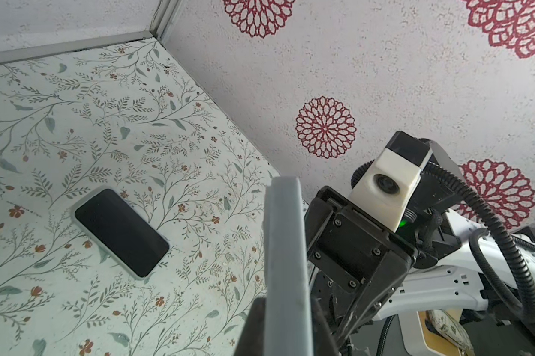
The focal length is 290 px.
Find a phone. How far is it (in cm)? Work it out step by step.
Position in the image: (112, 222)
Opposite edges: (86, 197), (156, 265)
Size in pixels = √((156 − 86)² + (265 − 197)²) = 98 px
Real size ≈ 15.1 cm
Depth = focal length × real size / size in pixels = 290 × 15.1 / 98 = 44.7 cm
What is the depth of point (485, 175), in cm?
69.1
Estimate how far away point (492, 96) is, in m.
0.620
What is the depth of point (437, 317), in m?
0.793
